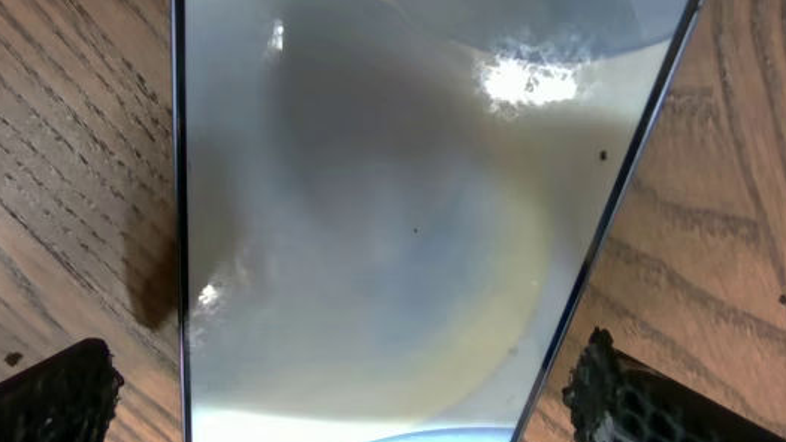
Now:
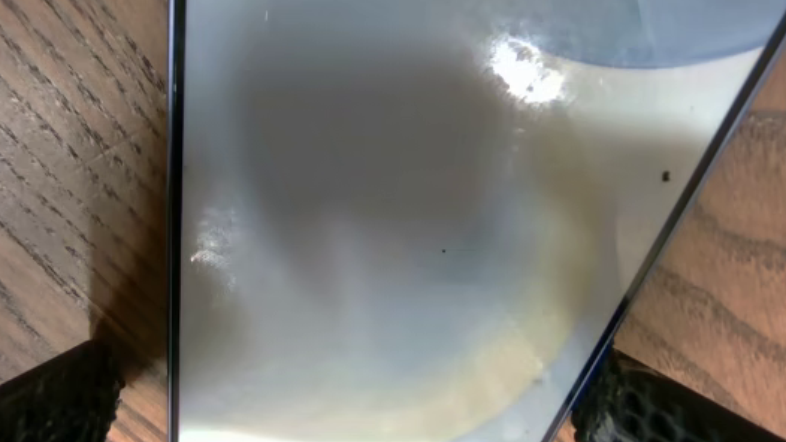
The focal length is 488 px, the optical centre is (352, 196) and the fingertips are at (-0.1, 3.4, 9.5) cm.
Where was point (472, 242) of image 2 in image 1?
[443, 223]
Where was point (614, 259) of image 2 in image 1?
[570, 233]
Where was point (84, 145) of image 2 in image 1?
[92, 153]
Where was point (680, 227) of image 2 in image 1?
[623, 202]
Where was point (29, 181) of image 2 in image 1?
[47, 186]
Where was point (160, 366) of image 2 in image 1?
[172, 356]
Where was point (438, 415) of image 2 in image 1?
[425, 388]
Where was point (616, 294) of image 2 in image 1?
[574, 266]
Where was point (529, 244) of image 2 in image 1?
[492, 223]
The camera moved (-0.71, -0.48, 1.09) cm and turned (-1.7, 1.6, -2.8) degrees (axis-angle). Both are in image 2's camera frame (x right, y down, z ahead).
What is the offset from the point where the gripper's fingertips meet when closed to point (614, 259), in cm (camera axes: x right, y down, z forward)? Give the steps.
Same point in image 1: (570, 233)
Lens distortion: small
Corrected for the turn = (570, 233) rotated by (1.7, -1.6, 2.8) degrees = (552, 228)
Shift in x = 552 - 614 = -62 px
Pixels from centre = 552 - 352 = 200 px
Depth = (focal length * move right - pixels from centre * move ahead) / shift = (488 * (-0.71) - 200 * 1.09) / (-62) = (-346.48 - 218) / (-62) = -564.48 / (-62) = 9.1 cm
Right of the camera = (x - centre x) * depth / focal length = (614 - 352) * 9.1 / 488 = 4.9 cm
Down from the camera = (y - centre y) * depth / focal length = (259 - 196) * 9.1 / 488 = 1.2 cm
From the fingertips = (right, down, depth) - fingertips = (4.9, 1.2, 9.1) - (-0.1, 3.4, 9.5) = (5.0, -2.2, -0.4) cm
Between the fingers? no
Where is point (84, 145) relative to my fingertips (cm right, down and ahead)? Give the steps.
Same point in image 1: (92, 153)
Lens distortion: small
Corrected for the turn = (92, 153) rotated by (1.7, -1.6, 2.8) degrees = (76, 124)
Shift in y = 124 - 145 = -21 px
Pixels from centre = 124 - 196 = -72 px
Depth = (focal length * move down - pixels from centre * move ahead) / shift = (488 * (-0.48) - (-72) * 1.09) / (-21) = (-234.24 - (-78.48)) / (-21) = -155.76 / (-21) = 7.4 cm
Right of the camera = (x - centre x) * depth / focal length = (84 - 352) * 7.4 / 488 = -4.1 cm
Down from the camera = (y - centre y) * depth / focal length = (145 - 196) * 7.4 / 488 = -0.8 cm
From the fingertips = (right, down, depth) - fingertips = (-4.1, -0.8, 7.4) - (-0.1, 3.4, 9.5) = (-4.0, -4.2, -2.1) cm
Between the fingers? no
